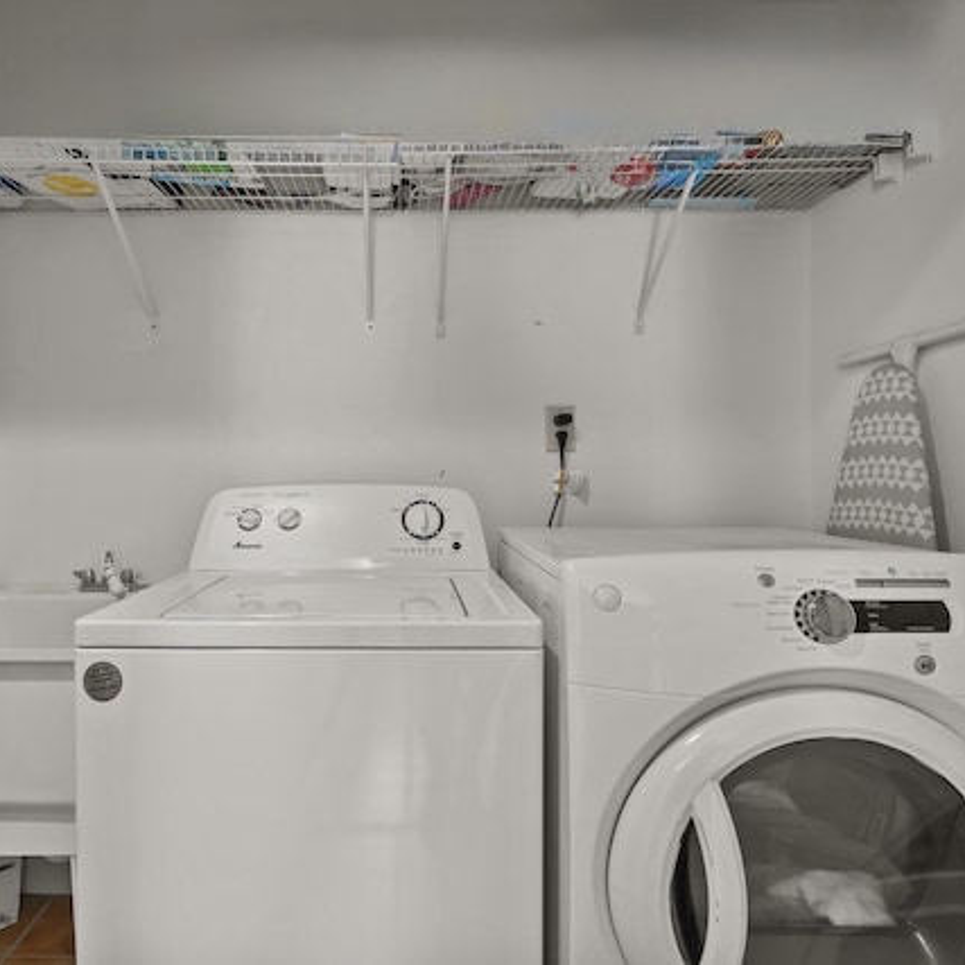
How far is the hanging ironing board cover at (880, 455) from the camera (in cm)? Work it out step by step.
Endpoints: (887, 360), (887, 543)
Physical span ≈ 37.7 cm
Span in pixels = 543 − 360 = 183 px
Focal length ≈ 690 px
Depth = focal length × physical span ÷ span in pixels = 690 × 37.7 ÷ 183 = 142.1 cm
